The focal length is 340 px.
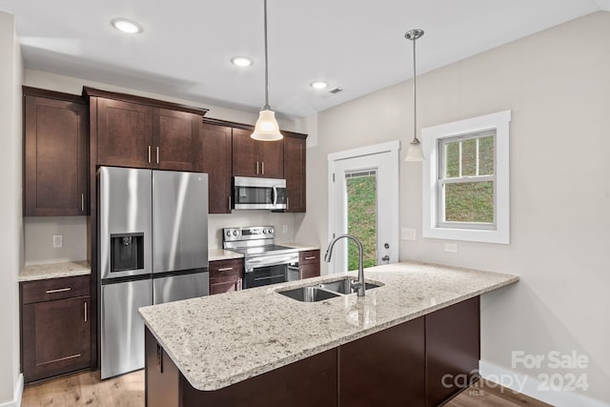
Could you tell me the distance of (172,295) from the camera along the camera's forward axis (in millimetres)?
3178

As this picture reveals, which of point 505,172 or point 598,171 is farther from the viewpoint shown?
point 505,172

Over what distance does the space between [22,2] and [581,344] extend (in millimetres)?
4220

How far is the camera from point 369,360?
1.86m

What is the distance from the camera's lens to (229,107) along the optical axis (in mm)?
4297

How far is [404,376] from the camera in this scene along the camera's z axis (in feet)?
6.82

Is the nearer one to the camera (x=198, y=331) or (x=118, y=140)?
(x=198, y=331)

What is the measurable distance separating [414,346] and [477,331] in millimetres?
1004

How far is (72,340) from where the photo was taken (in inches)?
112

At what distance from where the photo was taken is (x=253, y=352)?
51.4 inches

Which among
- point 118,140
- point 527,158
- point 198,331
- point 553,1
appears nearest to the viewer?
point 198,331

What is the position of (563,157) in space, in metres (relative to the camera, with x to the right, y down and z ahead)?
(1.80, -0.32, 2.37)

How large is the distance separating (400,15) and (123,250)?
2.86 m

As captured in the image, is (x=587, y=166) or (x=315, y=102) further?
(x=315, y=102)

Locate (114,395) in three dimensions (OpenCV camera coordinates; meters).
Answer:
(-1.46, 1.47, 2.61)

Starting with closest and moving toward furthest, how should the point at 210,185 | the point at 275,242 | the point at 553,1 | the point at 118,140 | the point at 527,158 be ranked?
the point at 553,1, the point at 527,158, the point at 118,140, the point at 210,185, the point at 275,242

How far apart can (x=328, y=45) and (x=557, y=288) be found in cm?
244

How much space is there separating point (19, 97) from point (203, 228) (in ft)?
5.89

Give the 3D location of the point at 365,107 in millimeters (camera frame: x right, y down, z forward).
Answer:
(674, -1072, 3791)

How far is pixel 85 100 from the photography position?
308 centimetres

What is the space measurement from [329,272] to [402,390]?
219 cm

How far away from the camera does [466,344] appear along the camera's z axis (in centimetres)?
267

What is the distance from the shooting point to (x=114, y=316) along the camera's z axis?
9.49ft
